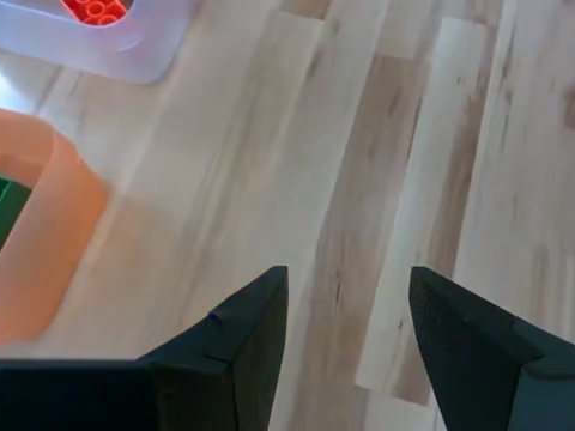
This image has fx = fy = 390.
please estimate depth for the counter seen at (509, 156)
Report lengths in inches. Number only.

10.0

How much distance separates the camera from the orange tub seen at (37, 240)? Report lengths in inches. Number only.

8.4

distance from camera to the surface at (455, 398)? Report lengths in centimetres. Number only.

7.8

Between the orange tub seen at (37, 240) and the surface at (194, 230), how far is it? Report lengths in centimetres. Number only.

8.3

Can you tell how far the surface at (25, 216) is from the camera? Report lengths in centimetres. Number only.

19.9

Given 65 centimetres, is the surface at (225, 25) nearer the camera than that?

yes

